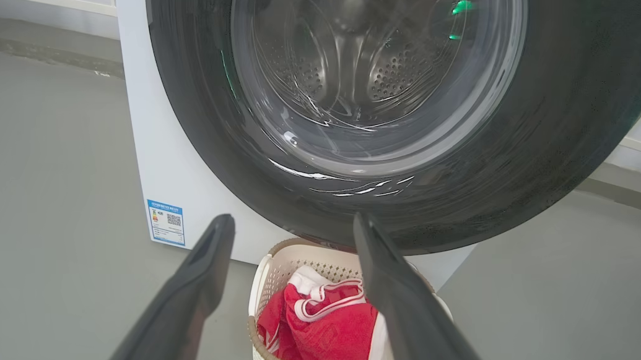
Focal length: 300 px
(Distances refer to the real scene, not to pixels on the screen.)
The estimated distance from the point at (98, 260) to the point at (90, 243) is 0.04 meters.
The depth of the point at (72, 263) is 0.49 meters.
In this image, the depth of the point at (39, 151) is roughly 0.64 meters.
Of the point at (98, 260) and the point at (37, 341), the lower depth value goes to the point at (37, 341).
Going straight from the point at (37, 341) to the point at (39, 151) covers 0.47 meters.
